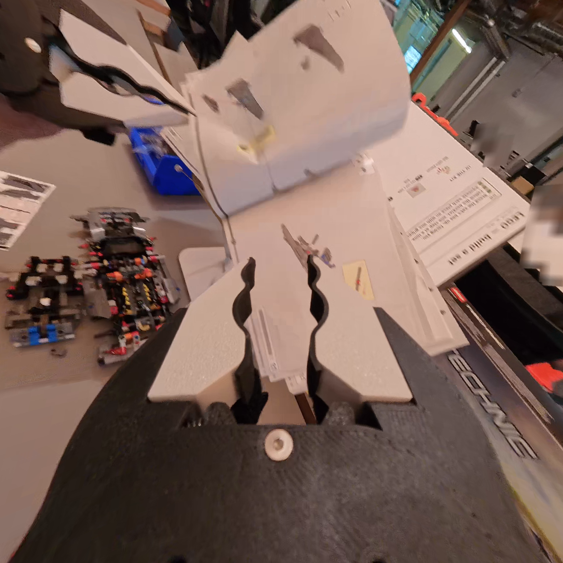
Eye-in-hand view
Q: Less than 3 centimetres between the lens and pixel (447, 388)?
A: no
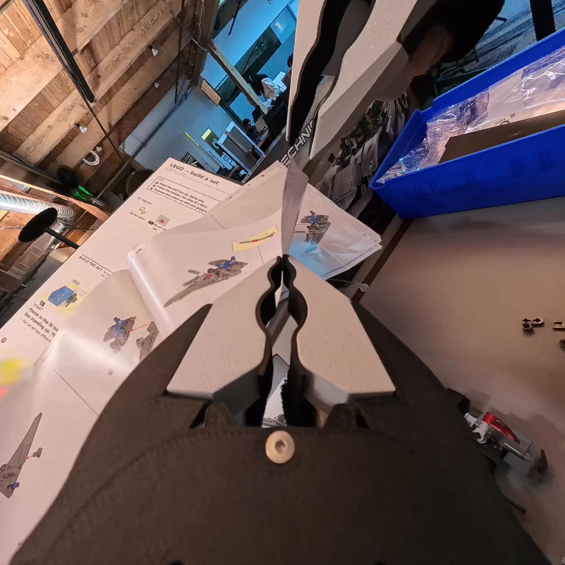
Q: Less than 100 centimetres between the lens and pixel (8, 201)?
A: no
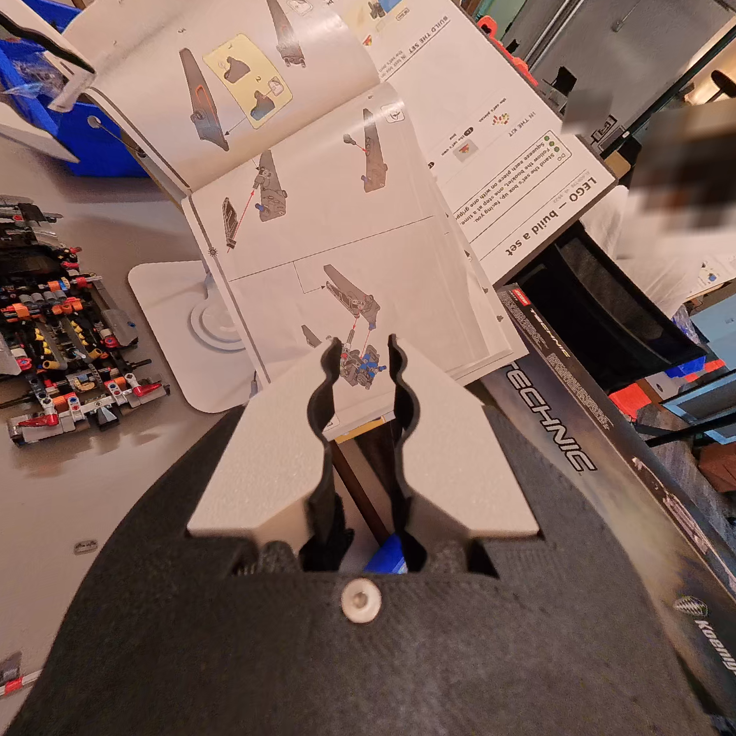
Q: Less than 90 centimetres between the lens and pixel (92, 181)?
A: yes
